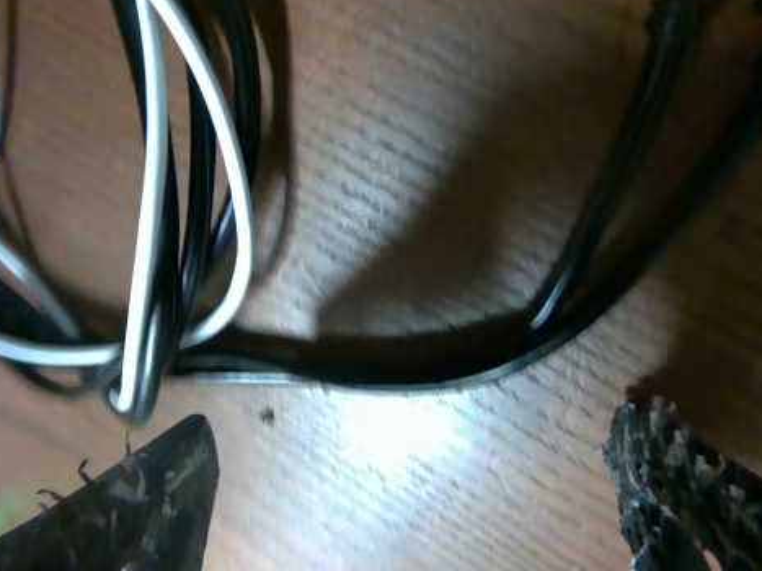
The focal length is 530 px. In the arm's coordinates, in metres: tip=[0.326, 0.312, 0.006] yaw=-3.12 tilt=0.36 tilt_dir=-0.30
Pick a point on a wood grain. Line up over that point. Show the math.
Wood grain: at (462, 79)
Where the gripper would land: (428, 418)
Offset right in the image ≈ 0.005 m
Offset up in the image ≈ 0.066 m
Image right, in the arm's axes = (cos(yaw), sin(yaw)) = (cos(-3.12), sin(-3.12)) = (-1.000, -0.022)
Image up, in the arm's axes = (-sin(yaw), cos(yaw)) = (0.022, -1.000)
Move = offset right * image right + offset up * image up = 0.005 * (-1.000, -0.022) + 0.066 * (0.022, -1.000) = (-0.004, -0.066) m
Target = tip + move = (0.326, 0.312) + (-0.004, -0.066) = (0.322, 0.246) m
Length of the move = sqrt((-0.004)^2 + (-0.066)^2) = 0.066 m
Lined up before the move (within 0.02 m)? 0.066 >= 0.02, so no
